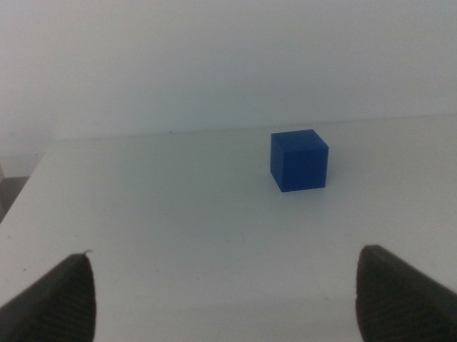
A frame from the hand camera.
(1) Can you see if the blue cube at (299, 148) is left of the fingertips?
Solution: no
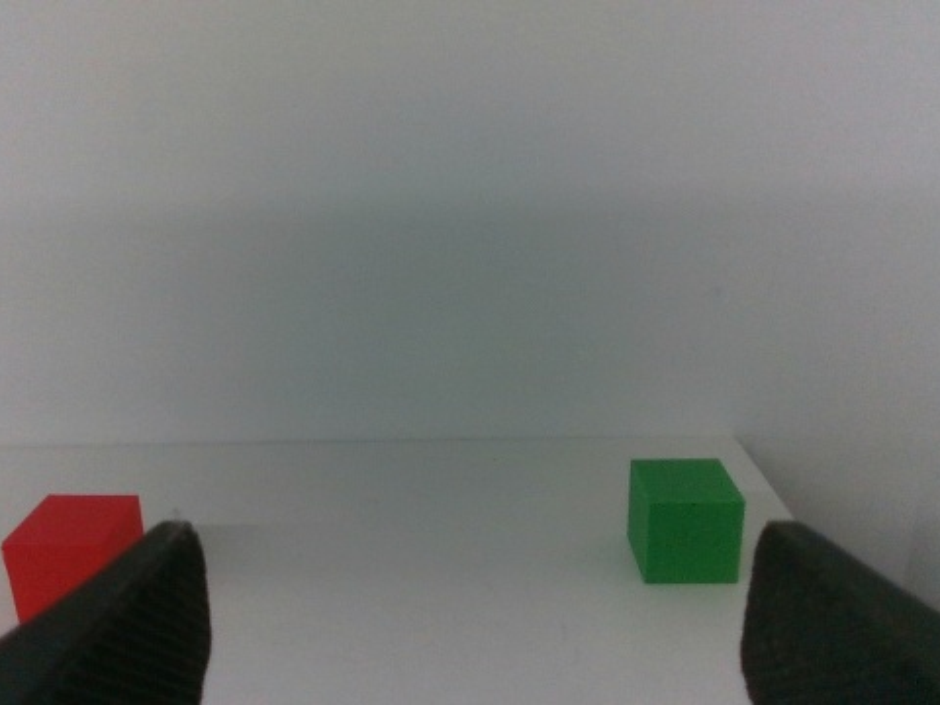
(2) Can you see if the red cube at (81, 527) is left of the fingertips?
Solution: yes
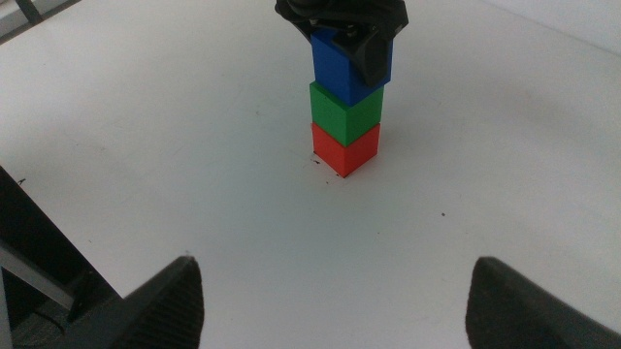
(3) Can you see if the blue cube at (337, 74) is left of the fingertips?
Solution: no
